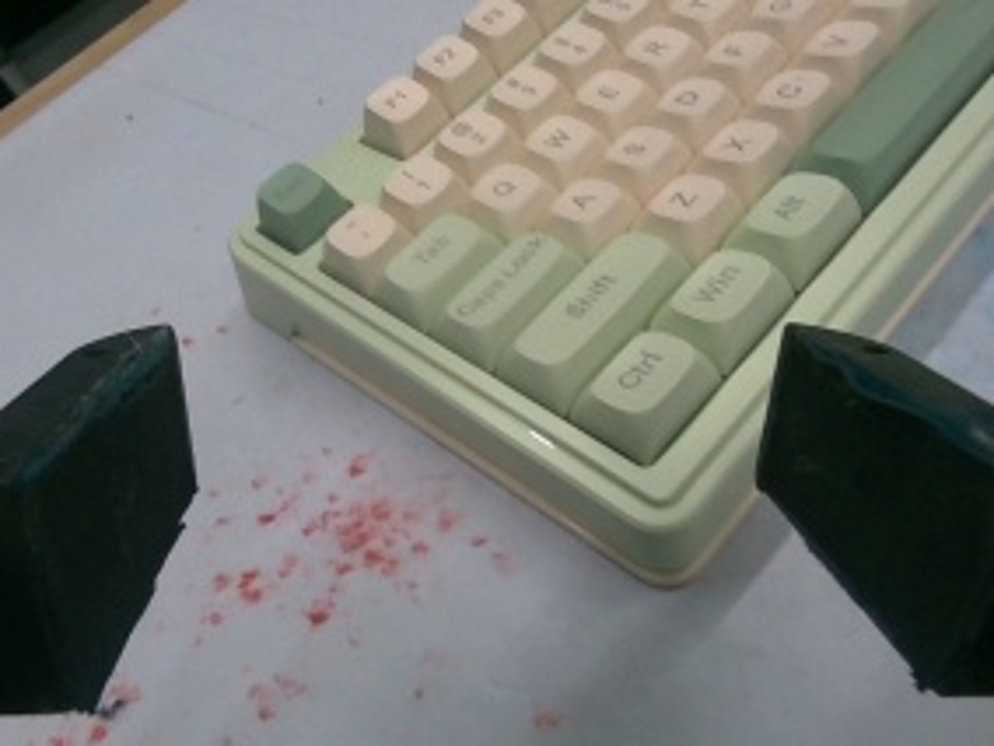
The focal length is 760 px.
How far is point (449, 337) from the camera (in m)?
0.16
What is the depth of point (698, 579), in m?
0.14
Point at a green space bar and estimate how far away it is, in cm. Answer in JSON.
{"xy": [915, 96], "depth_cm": 15.3}
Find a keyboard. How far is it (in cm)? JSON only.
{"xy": [642, 180], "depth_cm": 16.3}
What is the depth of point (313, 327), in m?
0.19
